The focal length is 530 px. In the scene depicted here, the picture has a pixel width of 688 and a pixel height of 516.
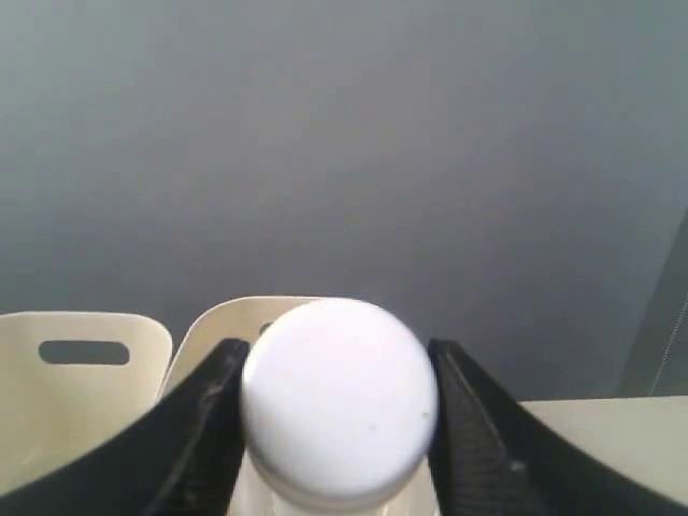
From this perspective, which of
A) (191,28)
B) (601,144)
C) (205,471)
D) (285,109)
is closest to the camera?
(205,471)

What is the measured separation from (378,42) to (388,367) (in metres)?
0.615

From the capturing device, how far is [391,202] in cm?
75.1

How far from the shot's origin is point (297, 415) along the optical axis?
0.084 m

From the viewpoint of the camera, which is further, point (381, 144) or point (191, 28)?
point (381, 144)

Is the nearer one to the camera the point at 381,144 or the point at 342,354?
the point at 342,354

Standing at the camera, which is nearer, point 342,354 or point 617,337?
point 342,354

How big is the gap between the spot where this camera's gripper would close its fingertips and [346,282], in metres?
0.686

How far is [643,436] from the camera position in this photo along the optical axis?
0.535m

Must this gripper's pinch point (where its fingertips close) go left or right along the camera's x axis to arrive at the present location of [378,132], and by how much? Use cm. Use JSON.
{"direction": "right", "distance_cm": 4.9}

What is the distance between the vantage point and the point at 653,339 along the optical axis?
2.875 feet

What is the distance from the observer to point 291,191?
73.3 centimetres

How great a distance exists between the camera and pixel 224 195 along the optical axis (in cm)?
72.7

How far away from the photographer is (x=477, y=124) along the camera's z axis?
712mm

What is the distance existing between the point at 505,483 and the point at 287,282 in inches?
28.72

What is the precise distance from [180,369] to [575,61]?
23.83 inches

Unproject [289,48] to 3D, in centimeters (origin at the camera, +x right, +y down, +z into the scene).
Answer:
(-6.4, -22.8, 65.1)

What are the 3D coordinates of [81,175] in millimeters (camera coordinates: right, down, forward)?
(-344, -79, 703)

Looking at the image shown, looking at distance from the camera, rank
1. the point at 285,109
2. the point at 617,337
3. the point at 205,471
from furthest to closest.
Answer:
the point at 617,337 > the point at 285,109 > the point at 205,471

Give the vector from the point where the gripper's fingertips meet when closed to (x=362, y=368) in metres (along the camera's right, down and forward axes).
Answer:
(0.005, -0.006, -0.017)

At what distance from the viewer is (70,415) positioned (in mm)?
480

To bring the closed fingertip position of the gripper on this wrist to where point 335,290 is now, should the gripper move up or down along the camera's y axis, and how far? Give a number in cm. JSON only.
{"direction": "down", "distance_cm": 5.3}

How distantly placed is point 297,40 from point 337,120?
0.110m

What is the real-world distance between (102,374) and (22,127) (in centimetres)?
38.4

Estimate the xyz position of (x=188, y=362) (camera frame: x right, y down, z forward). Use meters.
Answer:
(-0.118, 0.098, 0.409)

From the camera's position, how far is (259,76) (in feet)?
2.172

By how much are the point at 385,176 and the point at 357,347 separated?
638 mm
